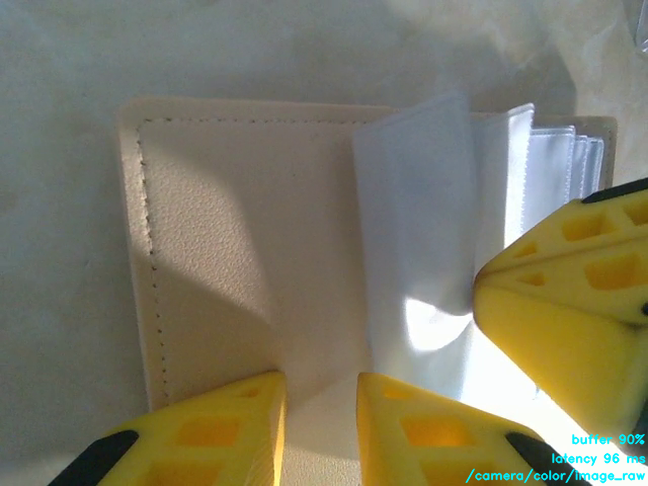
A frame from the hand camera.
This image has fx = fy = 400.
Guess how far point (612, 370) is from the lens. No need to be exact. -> approximately 7 cm
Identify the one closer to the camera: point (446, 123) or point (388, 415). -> point (388, 415)
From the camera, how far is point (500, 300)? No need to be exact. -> approximately 9 cm
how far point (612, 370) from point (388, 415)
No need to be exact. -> approximately 4 cm
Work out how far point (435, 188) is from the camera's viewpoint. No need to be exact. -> approximately 10 cm
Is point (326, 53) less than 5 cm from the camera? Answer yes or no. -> no
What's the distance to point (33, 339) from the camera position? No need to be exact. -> approximately 7 cm
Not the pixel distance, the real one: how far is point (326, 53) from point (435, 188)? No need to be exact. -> approximately 4 cm
